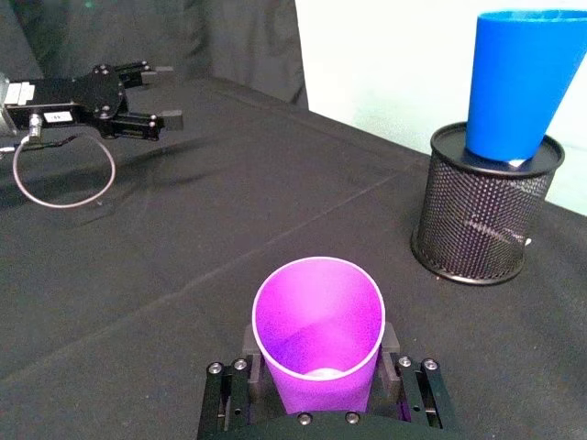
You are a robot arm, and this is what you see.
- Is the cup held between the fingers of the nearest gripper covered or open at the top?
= The cup is open at the top.
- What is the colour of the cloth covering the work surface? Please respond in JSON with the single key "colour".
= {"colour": "black"}
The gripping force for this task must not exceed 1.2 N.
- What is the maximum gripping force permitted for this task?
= 1.2 N
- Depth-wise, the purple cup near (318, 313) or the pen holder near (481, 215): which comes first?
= purple cup
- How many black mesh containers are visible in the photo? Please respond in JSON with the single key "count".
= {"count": 1}
